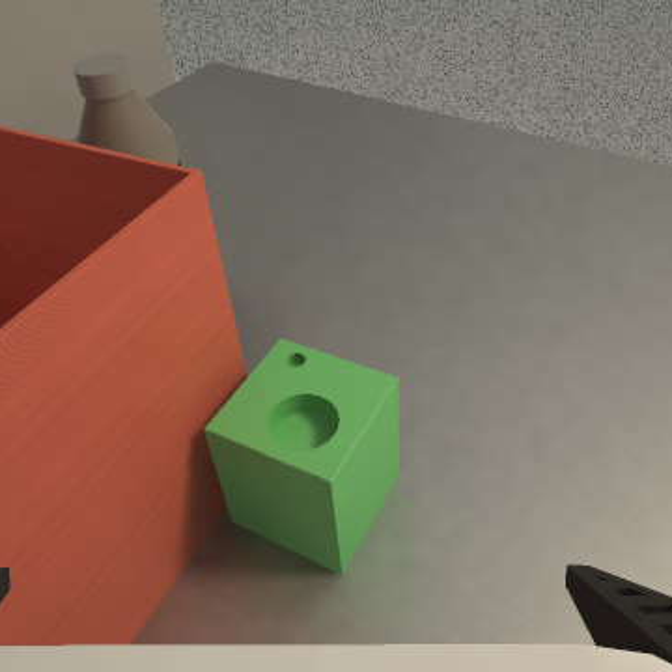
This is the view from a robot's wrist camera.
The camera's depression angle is 43°.
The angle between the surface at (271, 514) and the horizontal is 90°.
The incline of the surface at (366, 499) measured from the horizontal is 90°.
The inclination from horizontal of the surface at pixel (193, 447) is 90°.
